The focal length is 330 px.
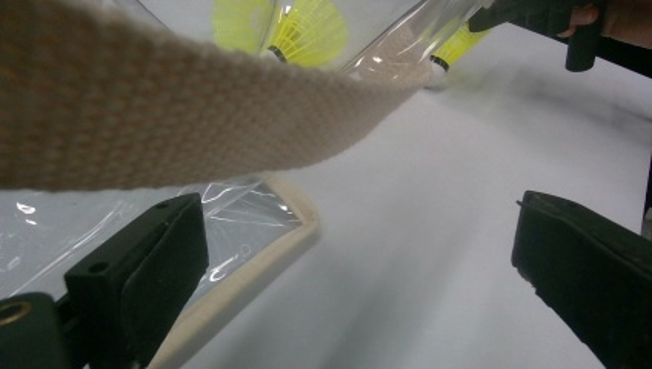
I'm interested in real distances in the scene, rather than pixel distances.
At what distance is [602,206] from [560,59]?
0.29 m

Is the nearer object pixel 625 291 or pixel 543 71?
pixel 625 291

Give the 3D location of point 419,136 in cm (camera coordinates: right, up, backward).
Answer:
(7.2, 3.8, -25.9)

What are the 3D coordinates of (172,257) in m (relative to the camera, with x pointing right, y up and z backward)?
(-0.033, -0.016, -0.072)

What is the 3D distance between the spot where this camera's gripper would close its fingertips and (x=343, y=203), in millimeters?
84

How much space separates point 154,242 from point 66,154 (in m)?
0.03

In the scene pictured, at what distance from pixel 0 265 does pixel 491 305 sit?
0.736 ft

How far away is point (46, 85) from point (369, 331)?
0.15 meters

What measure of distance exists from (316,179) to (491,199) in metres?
0.12

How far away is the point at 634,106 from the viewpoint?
14.94 inches

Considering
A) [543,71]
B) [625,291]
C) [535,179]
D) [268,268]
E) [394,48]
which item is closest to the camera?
[625,291]

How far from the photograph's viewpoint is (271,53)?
260 mm

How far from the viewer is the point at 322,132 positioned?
0.06 metres

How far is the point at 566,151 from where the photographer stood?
0.28m

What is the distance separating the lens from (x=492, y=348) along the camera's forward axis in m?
0.15

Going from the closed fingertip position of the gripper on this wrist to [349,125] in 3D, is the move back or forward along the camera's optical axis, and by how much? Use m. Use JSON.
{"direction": "back", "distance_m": 0.048}

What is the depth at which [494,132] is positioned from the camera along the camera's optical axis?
28.3cm

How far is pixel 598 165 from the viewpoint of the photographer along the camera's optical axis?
280 mm

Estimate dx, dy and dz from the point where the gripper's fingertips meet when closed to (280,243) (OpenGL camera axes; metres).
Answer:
(-0.032, -0.021, -0.048)

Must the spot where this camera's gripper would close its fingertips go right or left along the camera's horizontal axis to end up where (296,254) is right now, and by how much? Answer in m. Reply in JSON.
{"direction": "left", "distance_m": 0.025}

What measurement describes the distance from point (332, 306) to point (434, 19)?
12.4cm

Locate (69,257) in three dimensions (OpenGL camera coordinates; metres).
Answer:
(-0.113, -0.032, -0.146)

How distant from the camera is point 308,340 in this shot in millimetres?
141

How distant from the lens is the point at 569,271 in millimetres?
73

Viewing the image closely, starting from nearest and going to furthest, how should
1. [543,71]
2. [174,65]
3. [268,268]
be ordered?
[174,65] < [268,268] < [543,71]

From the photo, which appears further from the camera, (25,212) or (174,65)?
(25,212)
